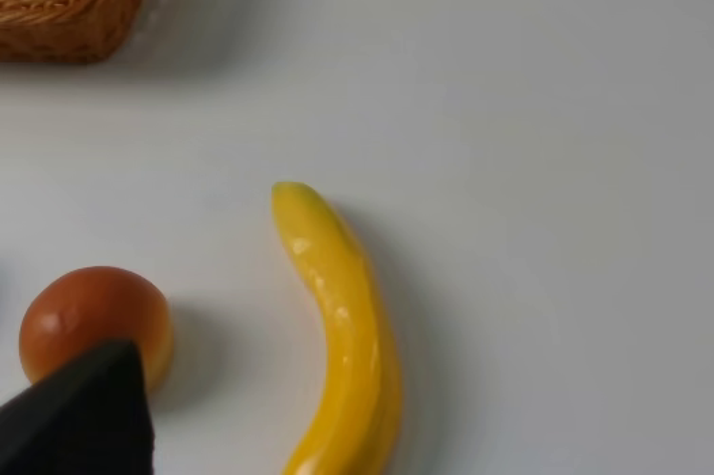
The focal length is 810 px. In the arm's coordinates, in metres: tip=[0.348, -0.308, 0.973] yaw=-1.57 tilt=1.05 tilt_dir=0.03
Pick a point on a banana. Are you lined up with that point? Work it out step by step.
Banana: at (350, 434)
Going straight down, the gripper lands: below the image
Error right in the image ≈ -0.047 m
Error up in the image ≈ 0.066 m
Image right, in the arm's axes = (cos(yaw), sin(yaw)) = (cos(-1.57), sin(-1.57)) = (0.001, -1.000)
Image up, in the arm's axes = (-sin(yaw), cos(yaw)) = (1.000, 0.001)
Move = error right × image right + error up × image up = -0.047 × (0.001, -1.000) + 0.066 × (1.000, 0.001) = (0.066, 0.047) m
Target = tip + move = (0.348, -0.308) + (0.066, 0.047) = (0.414, -0.261) m
Distance to move = √(0.066² + 0.047²) = 0.081 m
Lined up (within 0.02 m)? 0.081 ≥ 0.02, so no
